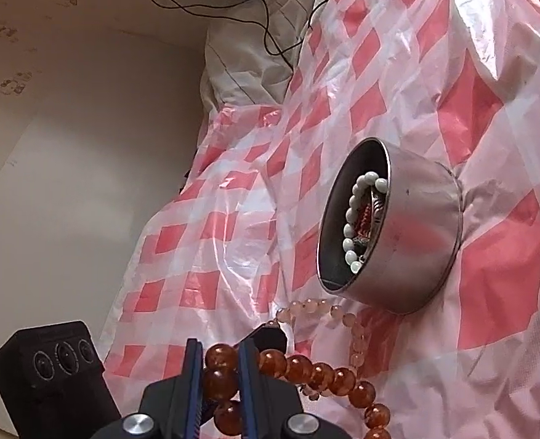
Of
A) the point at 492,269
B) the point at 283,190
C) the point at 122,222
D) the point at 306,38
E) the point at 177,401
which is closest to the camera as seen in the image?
the point at 177,401

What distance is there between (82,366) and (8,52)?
1.37m

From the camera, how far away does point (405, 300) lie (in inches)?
7.76

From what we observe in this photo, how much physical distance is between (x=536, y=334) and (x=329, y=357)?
0.18 meters

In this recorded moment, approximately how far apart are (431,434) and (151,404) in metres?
0.13

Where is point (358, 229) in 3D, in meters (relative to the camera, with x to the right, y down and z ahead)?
(0.056, 0.006, 0.237)

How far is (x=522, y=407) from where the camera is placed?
0.315 ft

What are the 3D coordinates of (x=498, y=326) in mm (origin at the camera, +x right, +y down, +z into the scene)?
(92, 39, 126)

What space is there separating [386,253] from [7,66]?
4.539 ft

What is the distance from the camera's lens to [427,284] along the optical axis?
18.7 centimetres

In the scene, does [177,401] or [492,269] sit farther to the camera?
[492,269]

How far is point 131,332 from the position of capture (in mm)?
532

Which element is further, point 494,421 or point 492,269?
point 492,269

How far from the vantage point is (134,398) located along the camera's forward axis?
43.7cm

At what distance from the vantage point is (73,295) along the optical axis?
78.0cm

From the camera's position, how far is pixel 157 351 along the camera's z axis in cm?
46.7

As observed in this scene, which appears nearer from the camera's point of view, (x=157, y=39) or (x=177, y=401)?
(x=177, y=401)

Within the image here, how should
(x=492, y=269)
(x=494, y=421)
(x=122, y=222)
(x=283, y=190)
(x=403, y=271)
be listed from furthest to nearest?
(x=122, y=222)
(x=283, y=190)
(x=403, y=271)
(x=492, y=269)
(x=494, y=421)

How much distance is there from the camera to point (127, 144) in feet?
3.31

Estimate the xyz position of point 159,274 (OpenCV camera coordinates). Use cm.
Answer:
(-17.3, 8.6, 57.4)

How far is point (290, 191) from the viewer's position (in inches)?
18.35

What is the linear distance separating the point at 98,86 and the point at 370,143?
3.659 feet

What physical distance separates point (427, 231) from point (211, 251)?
0.39 metres
